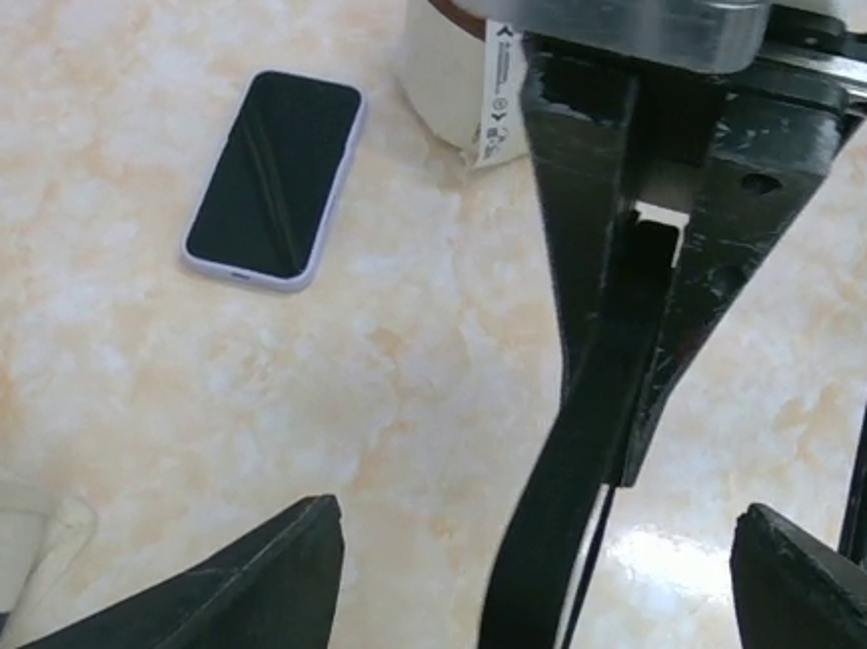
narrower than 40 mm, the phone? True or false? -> False
